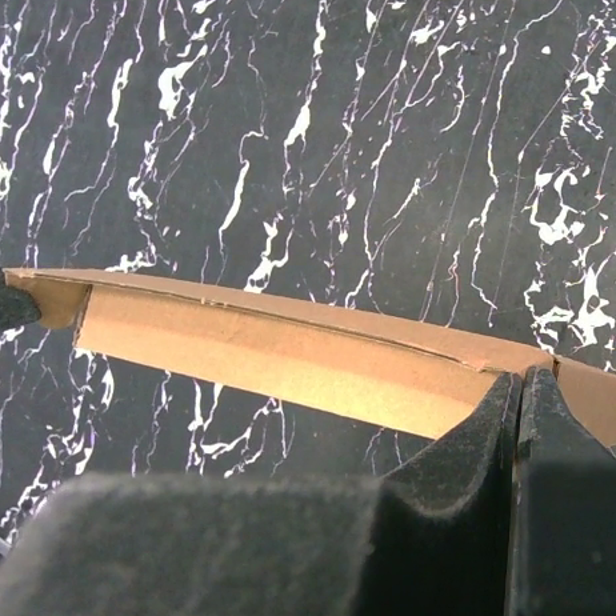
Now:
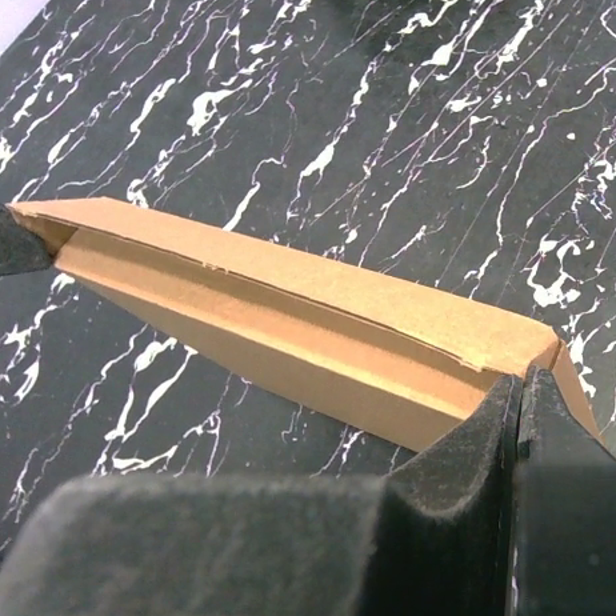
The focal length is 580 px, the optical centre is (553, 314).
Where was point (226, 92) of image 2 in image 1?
[185, 65]
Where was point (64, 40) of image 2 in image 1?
[10, 35]
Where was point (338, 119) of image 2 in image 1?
[304, 75]
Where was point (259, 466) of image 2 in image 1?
[325, 434]
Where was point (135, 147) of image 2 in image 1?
[119, 143]
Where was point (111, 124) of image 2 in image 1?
[88, 122]
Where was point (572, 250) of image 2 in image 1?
[569, 179]
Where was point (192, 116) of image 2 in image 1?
[162, 99]
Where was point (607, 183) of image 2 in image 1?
[592, 98]
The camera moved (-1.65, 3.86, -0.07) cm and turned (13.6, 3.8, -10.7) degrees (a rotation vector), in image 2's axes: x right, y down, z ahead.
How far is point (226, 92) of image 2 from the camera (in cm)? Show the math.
Same point in image 1: (185, 65)
Lens distortion: small
Without the rotation = (185, 65) rotated by (-13.6, -3.8, 10.7) degrees = (201, 145)
Parallax in y = 145 − 92 = 53 px
Pixels from centre = 145 − 314 = -169 px
Depth = (focal length × move down − pixels from centre × move ahead) / parallax = (580 × 3.86 − (-169) × (-0.07)) / 53 = (2238.8 − 11.83) / 53 = 2226.97 / 53 = 42.0 cm
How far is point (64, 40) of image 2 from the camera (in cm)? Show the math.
Same point in image 1: (10, 35)
Lens distortion: too large to triangulate
Estimated depth ≈ 49.9 cm
